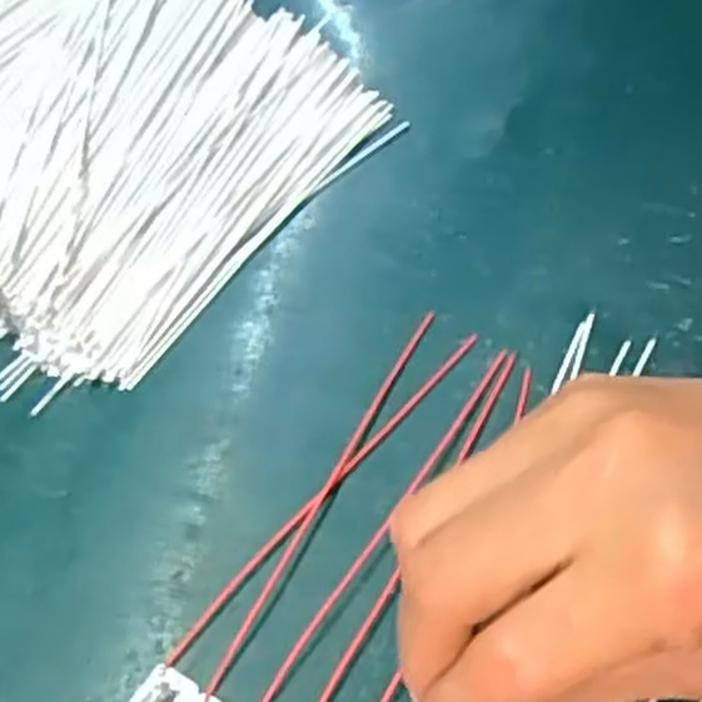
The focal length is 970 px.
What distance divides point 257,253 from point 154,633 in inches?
5.22

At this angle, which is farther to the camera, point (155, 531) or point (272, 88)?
point (272, 88)

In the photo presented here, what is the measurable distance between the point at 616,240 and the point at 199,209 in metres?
0.14

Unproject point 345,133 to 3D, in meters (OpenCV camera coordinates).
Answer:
(-0.002, -0.076, 0.361)

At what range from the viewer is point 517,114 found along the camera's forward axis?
36.8 cm

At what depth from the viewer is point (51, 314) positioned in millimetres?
316

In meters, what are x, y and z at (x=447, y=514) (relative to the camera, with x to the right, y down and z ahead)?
(0.022, 0.037, 0.217)

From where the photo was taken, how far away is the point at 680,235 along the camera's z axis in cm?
34.1

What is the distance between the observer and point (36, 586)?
0.922 feet

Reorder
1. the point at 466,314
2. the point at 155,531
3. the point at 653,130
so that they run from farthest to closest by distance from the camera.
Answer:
the point at 653,130, the point at 466,314, the point at 155,531

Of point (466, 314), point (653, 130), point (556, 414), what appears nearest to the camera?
point (556, 414)

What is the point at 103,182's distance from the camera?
33.3cm

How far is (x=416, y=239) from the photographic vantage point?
13.45 inches

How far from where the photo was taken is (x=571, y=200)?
0.35 m

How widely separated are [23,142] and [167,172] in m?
0.05

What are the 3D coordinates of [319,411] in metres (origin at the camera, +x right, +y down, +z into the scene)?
(-0.010, 0.020, 0.310)

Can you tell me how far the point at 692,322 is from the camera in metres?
0.32

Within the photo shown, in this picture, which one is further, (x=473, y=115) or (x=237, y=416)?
(x=473, y=115)

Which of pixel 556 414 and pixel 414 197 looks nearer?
pixel 556 414

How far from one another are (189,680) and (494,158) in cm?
20.9

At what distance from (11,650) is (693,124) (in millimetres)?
292

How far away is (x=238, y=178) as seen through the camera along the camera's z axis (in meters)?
0.35

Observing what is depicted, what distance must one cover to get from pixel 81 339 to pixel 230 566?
0.09m
